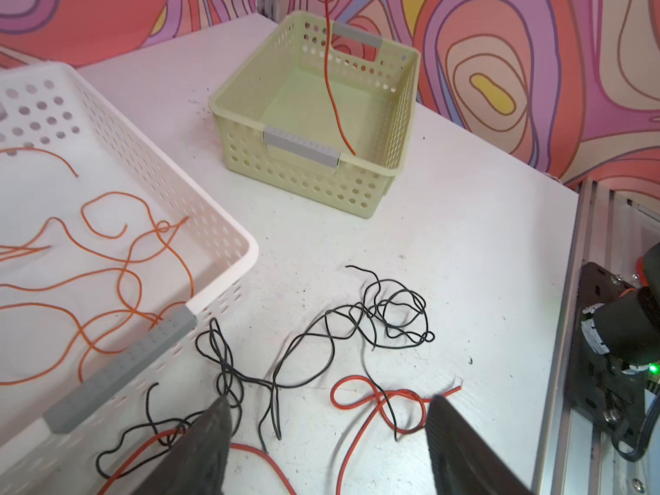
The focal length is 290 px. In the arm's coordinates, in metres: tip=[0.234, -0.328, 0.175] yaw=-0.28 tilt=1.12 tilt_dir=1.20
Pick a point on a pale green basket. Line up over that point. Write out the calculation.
Pale green basket: at (285, 147)
Where the gripper would land: (288, 455)
Offset right in the image ≈ -0.028 m
Offset up in the image ≈ 0.240 m
Image right, in the arm's axes = (cos(yaw), sin(yaw)) = (cos(-0.28), sin(-0.28)) = (0.961, -0.276)
Image up, in the arm's axes = (-sin(yaw), cos(yaw)) = (0.276, 0.961)
Move = offset right × image right + offset up × image up = -0.028 × (0.961, -0.276) + 0.240 × (0.276, 0.961) = (0.039, 0.238) m
New position = tip + move = (0.234, -0.328) + (0.039, 0.238) = (0.273, -0.090) m
Length of the move = √(0.039² + 0.238²) = 0.241 m
Lined up to begin with (within 0.02 m)? 0.241 ≥ 0.02, so no
